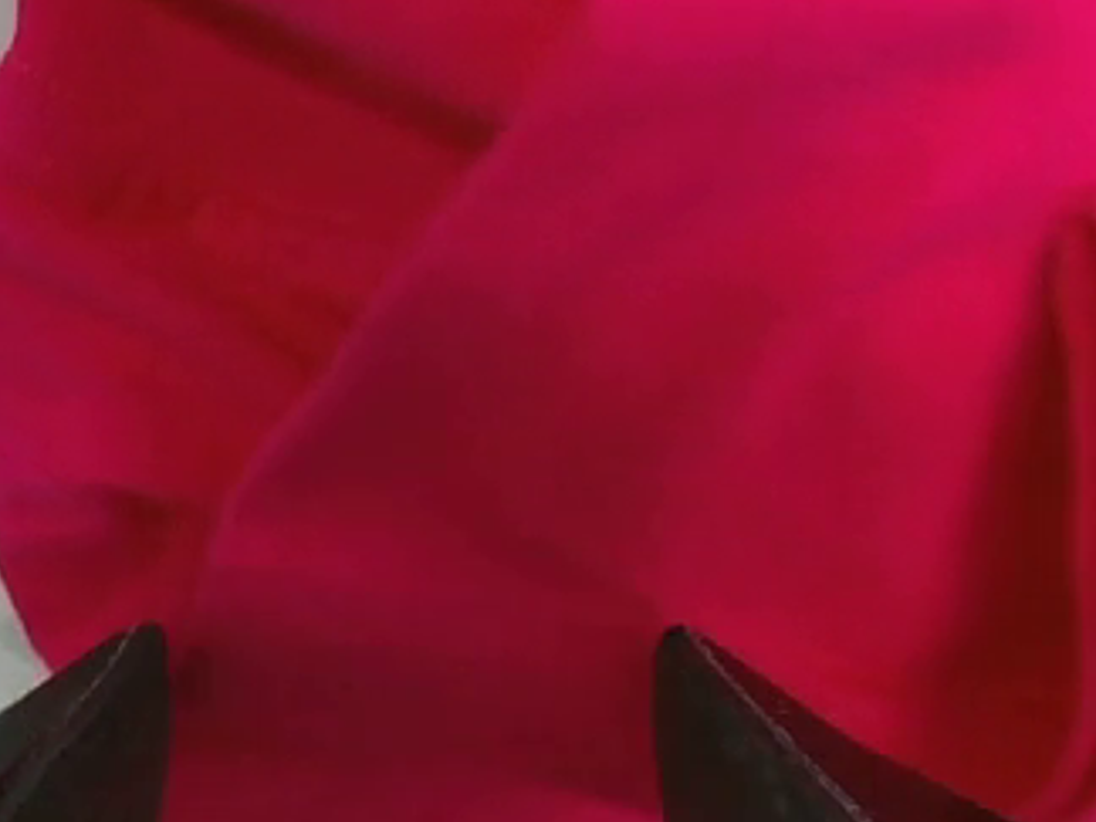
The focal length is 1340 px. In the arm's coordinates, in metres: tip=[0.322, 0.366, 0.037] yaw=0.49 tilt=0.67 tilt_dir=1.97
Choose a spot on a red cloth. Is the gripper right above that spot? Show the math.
Red cloth: at (810, 164)
Where the gripper would land: (406, 658)
Error right in the picture: about 0.034 m
Error up in the picture: about 0.053 m
Picture right, in the arm's axes = (cos(yaw), sin(yaw)) = (cos(0.49), sin(0.49)) = (0.882, 0.471)
Picture up, in the arm's axes = (-sin(yaw), cos(yaw)) = (-0.471, 0.882)
Move = error right * picture right + error up * picture up = 0.034 * (0.882, 0.471) + 0.053 * (-0.471, 0.882) = (0.005, 0.063) m
Goal = tip + move = (0.322, 0.366) + (0.005, 0.063) = (0.327, 0.429) m
Length of the move = sqrt(0.005^2 + 0.063^2) = 0.063 m
Lined up (within 0.02 m)? 0.063 >= 0.02, so no
